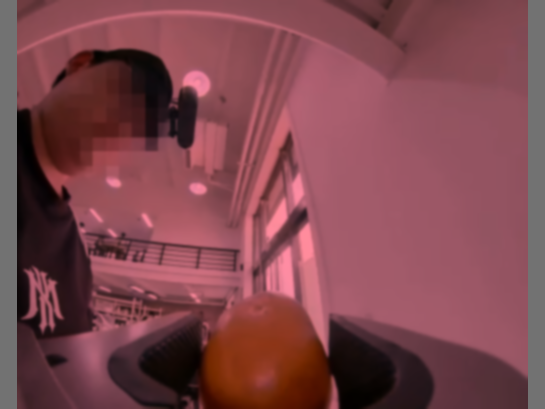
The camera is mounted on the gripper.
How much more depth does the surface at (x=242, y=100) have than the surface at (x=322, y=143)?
The surface at (x=242, y=100) is 2.02 m farther back.
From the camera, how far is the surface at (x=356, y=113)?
I'd say 1.16 m.
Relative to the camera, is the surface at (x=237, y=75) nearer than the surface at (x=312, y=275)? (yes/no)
No
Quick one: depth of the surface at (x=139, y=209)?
Somewhere near 5.76 m.
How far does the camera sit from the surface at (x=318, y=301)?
Roughly 1.94 m from the viewpoint.
